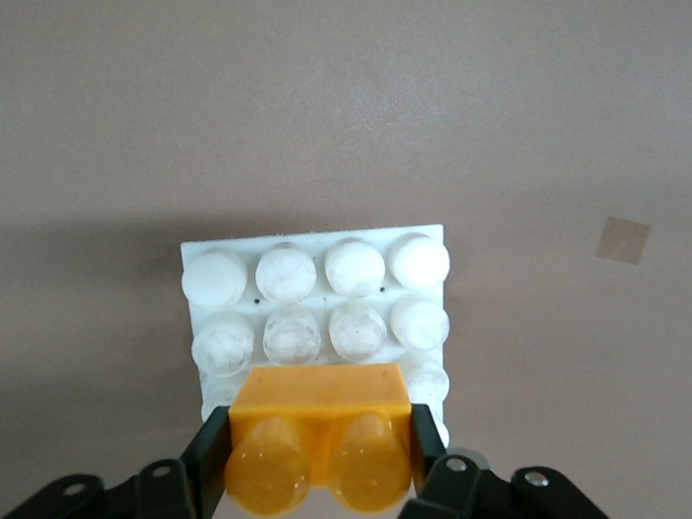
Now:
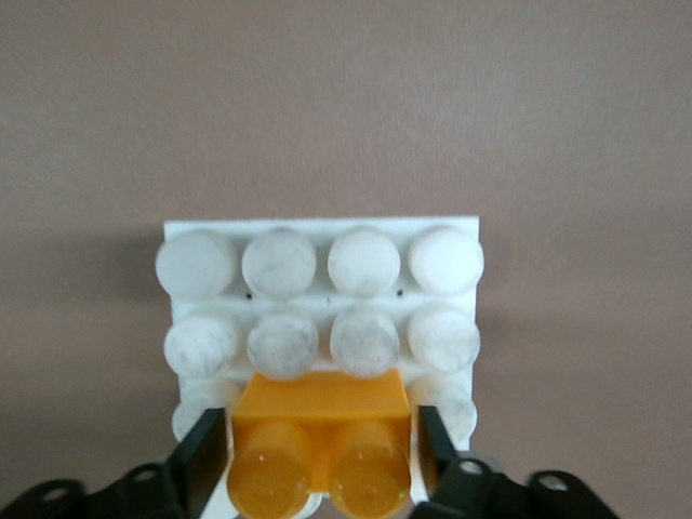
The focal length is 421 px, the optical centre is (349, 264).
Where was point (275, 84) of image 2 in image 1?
[245, 118]
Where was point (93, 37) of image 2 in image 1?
[77, 74]
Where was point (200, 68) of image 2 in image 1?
[178, 103]
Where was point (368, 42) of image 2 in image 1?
[323, 82]
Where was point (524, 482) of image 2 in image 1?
on the gripper
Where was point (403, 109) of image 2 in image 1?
[355, 138]
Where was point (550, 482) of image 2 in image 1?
on the gripper
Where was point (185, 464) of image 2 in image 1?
on the gripper
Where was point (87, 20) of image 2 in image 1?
[70, 59]
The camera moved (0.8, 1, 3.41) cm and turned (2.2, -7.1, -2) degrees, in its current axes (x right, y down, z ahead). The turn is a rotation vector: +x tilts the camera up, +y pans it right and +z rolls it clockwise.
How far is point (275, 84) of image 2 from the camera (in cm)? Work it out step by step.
Same point in image 1: (245, 118)
Lens distortion: small
With the camera's turn undone = (245, 118) rotated by (-2.2, 7.1, 2) degrees = (305, 136)
Parallax in y = 136 − 84 = 52 px
Pixels from centre = 136 − 264 = -128 px
Depth = (focal length × move down − pixels from centre × move ahead) ÷ parallax = (421 × 1 − (-128) × 3.41) ÷ 52 = (421 − (-436.48)) ÷ 52 = 857.48 ÷ 52 = 16.5 cm
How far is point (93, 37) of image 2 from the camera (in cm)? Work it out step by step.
Same point in image 1: (77, 74)
Lens distortion: small
With the camera's turn undone = (77, 74) rotated by (-2.2, 7.1, 2) degrees = (155, 97)
Parallax in x = 155 − 93 = 62 px
Pixels from centre = 155 − 349 = -194 px
Depth = (focal length × move right − pixels from centre × move ahead) ÷ parallax = (421 × 0.8 − (-194) × 3.41) ÷ 62 = (336.8 − (-661.54)) ÷ 62 = 998.34 ÷ 62 = 16.1 cm
